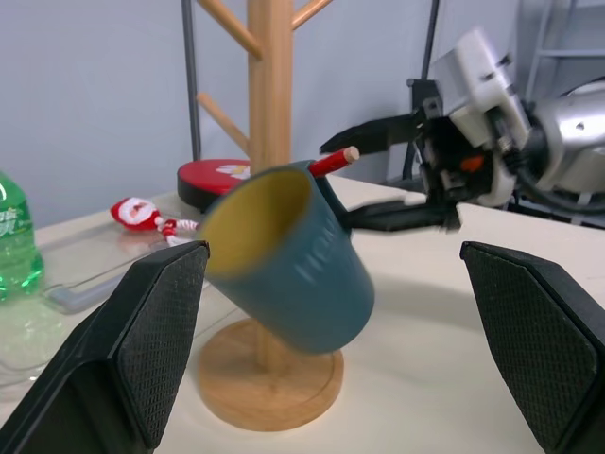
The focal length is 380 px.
Q1. Please, the length of the mug located at (x=285, y=260)? Give it in cm.
A1. roughly 12.4 centimeters

Q2. What width must the gripper clear to close on the mug located at (x=285, y=260)? Give it in cm.
A2. roughly 8.4 centimeters

